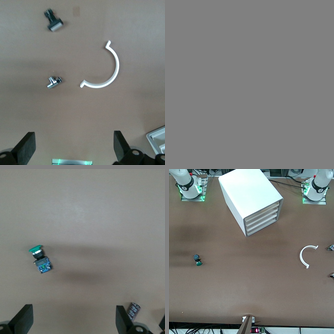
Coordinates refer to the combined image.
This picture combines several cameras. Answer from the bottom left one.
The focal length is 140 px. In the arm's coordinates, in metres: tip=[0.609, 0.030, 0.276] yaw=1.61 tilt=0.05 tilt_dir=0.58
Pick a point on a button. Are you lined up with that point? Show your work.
Button: at (42, 260)
Where the gripper would land: (78, 262)
Offset right in the image ≈ -0.101 m
Offset up in the image ≈ 0.014 m
Image right, in the arm's axes = (cos(yaw), sin(yaw)) = (cos(1.61), sin(1.61)) = (-0.039, 0.999)
Image up, in the arm's axes = (-sin(yaw), cos(yaw)) = (-0.999, -0.039)
Move = offset right × image right + offset up × image up = -0.101 × (-0.039, 0.999) + 0.014 × (-0.999, -0.039) = (-0.010, -0.101) m
Goal = tip + move = (0.609, 0.030) + (-0.010, -0.101) = (0.599, -0.071) m
Distance to move = √((-0.010)² + (-0.101)²) = 0.101 m
Lined up (within 0.02 m)? 0.101 ≥ 0.02, so no
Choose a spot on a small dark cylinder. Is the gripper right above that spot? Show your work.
Small dark cylinder: at (133, 309)
Where the gripper would land: (78, 262)
Offset right in the image ≈ 0.176 m
Offset up in the image ≈ -0.157 m
Image right, in the arm's axes = (cos(yaw), sin(yaw)) = (cos(1.61), sin(1.61)) = (-0.039, 0.999)
Image up, in the arm's axes = (-sin(yaw), cos(yaw)) = (-0.999, -0.039)
Move = offset right × image right + offset up × image up = 0.176 × (-0.039, 0.999) + (-0.157) × (-0.999, -0.039) = (0.150, 0.182) m
Goal = tip + move = (0.609, 0.030) + (0.150, 0.182) = (0.759, 0.212) m
Distance to move = √(0.150² + 0.182²) = 0.236 m
Lined up (within 0.02 m)? 0.236 ≥ 0.02, so no
